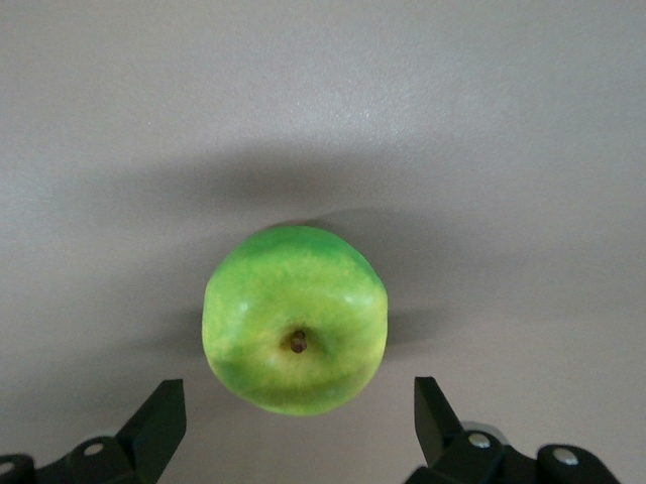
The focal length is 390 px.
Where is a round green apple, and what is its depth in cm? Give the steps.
Location: (295, 318)
Opposite edges: (203, 320), (387, 320)
Size in the image = 387 - 203 = 184 px
Real size ≈ 7.6 cm
Depth = focal length * real size / size in the image = 390 * 7.6 / 184 = 16.1 cm
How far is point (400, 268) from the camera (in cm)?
21.4
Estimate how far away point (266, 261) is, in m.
0.155
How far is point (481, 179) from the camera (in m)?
0.203
